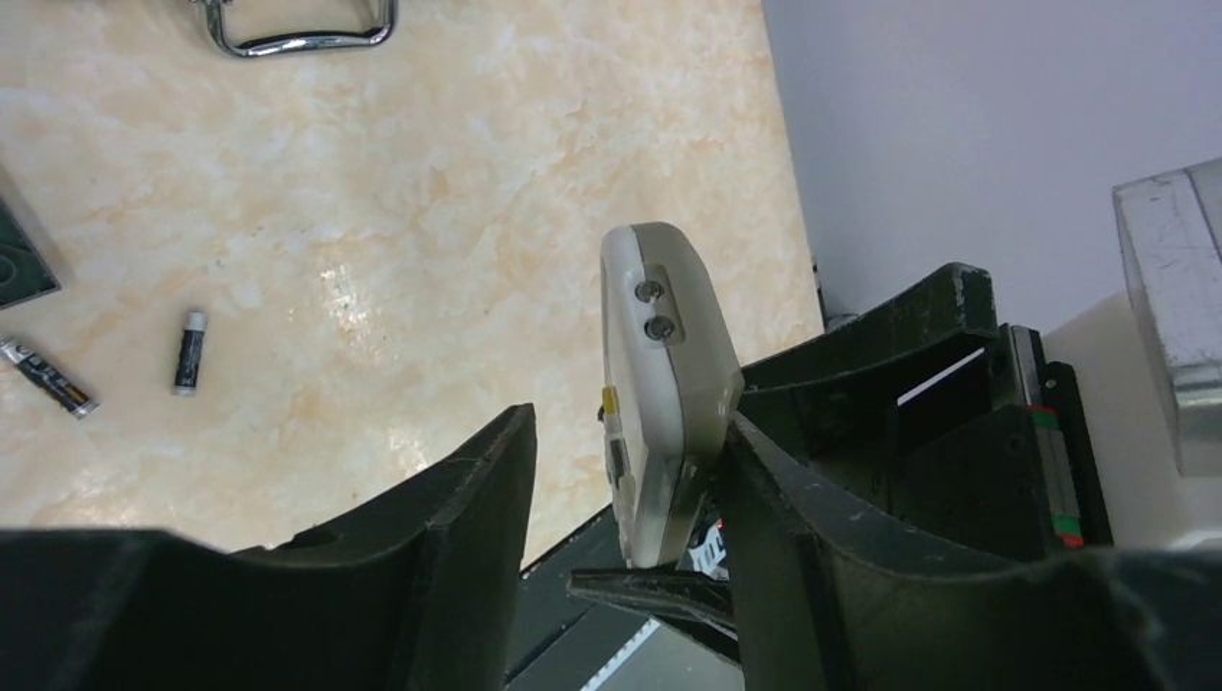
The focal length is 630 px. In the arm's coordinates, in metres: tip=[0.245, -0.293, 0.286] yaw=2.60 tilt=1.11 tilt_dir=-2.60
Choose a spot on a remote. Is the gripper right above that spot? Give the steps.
Remote: at (666, 387)
Going straight down, the gripper lands at: (291, 393)
Error right in the picture ≈ -0.020 m, after correcting for the viewing angle (in raw pixels, the point is right of the landing spot)
Error up in the picture ≈ 0.009 m
Picture right, in the arm's axes = (cos(yaw), sin(yaw)) = (cos(2.60), sin(2.60)) = (-0.857, 0.516)
Picture up, in the arm's axes = (-sin(yaw), cos(yaw)) = (-0.516, -0.857)
Move = error right * picture right + error up * picture up = -0.020 * (-0.857, 0.516) + 0.009 * (-0.516, -0.857) = (0.012, -0.018) m
New position = tip + move = (0.245, -0.293) + (0.012, -0.018) = (0.257, -0.311) m
Distance to move = sqrt(0.012^2 + (-0.018)^2) = 0.022 m
Lined up (within 0.02 m)? 0.022 >= 0.02, so no
